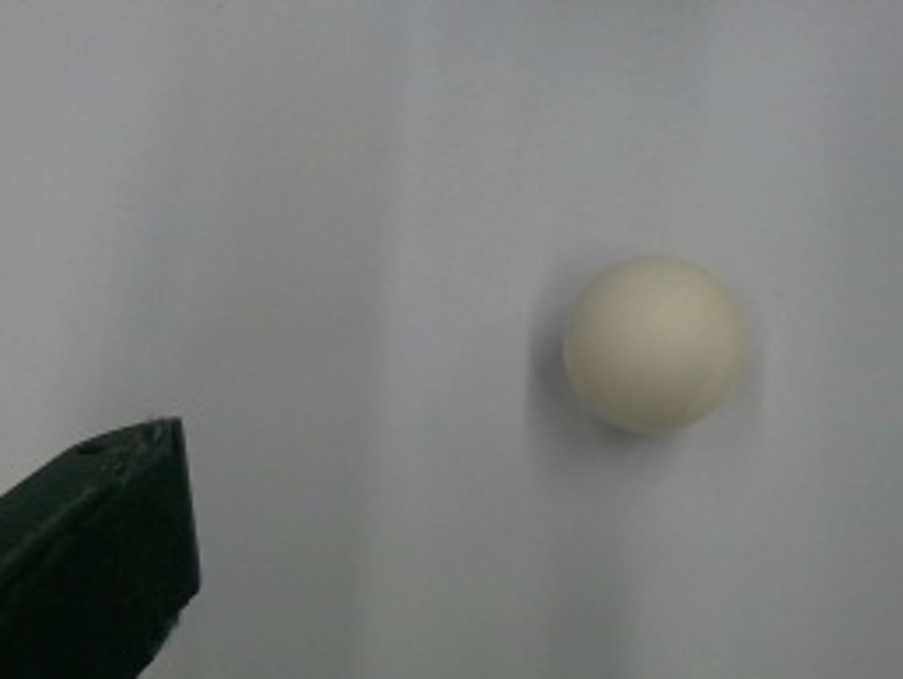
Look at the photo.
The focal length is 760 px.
The estimated width of the white ball is 37 mm.
